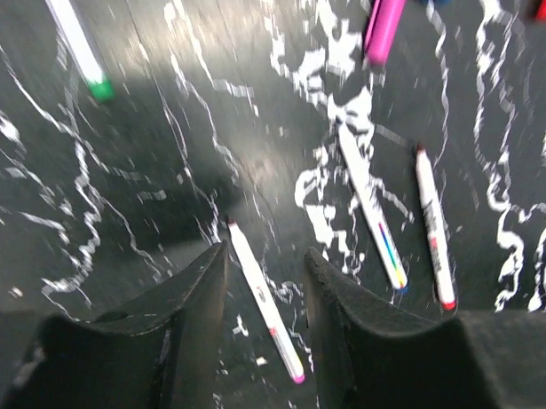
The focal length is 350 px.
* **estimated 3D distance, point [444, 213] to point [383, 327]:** 20.7 cm
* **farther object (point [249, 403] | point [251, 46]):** Point [249, 403]
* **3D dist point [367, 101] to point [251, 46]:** 7.2 cm
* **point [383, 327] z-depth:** 6.1 cm
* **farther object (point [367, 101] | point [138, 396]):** Point [367, 101]
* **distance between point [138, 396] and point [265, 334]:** 17.8 cm
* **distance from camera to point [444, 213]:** 24.2 cm
